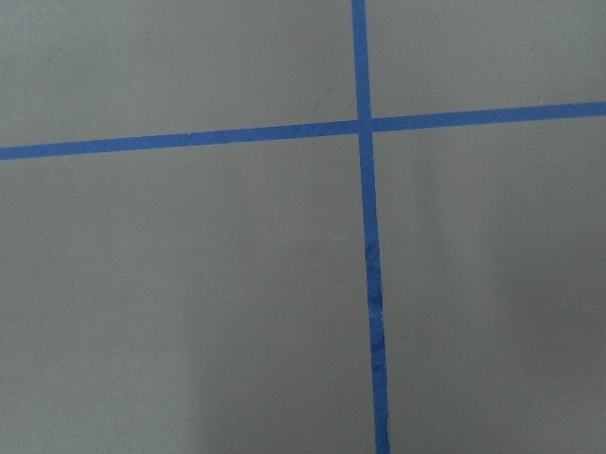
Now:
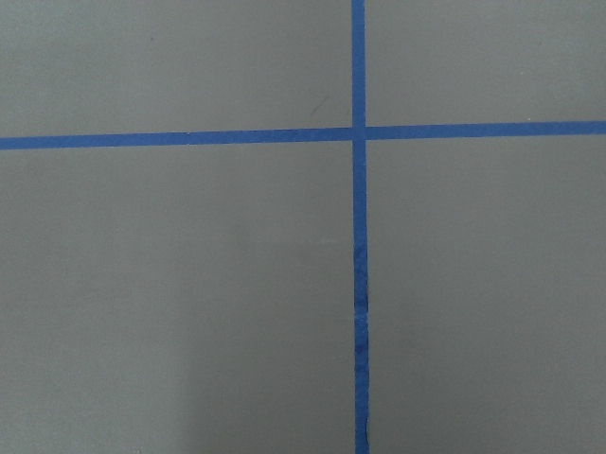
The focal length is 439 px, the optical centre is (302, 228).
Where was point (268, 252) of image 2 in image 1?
[277, 252]
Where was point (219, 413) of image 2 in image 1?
[234, 420]
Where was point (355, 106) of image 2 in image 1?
[359, 97]
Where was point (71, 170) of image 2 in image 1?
[71, 178]
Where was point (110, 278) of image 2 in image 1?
[116, 286]
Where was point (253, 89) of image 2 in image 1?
[253, 85]
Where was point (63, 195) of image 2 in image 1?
[65, 203]
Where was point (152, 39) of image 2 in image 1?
[148, 39]
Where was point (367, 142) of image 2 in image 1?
[374, 134]
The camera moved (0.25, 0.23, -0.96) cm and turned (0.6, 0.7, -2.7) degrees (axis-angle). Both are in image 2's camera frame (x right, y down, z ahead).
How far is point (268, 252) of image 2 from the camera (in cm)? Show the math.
Match in image 1: (277, 252)
Lens distortion: small
With the camera's turn undone = (277, 252) rotated by (-0.6, -0.7, 2.7) degrees = (270, 255)
Parallax in y = 255 − 252 = 3 px, too small to triangulate
Depth by eye ≈ 33.2 cm
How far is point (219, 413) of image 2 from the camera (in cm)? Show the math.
Match in image 1: (234, 420)
Lens distortion: small
With the camera's turn undone = (234, 420) rotated by (-0.6, -0.7, 2.7) degrees = (219, 422)
Parallax in y = 422 − 413 = 9 px, too small to triangulate
Depth by eye ≈ 32.8 cm
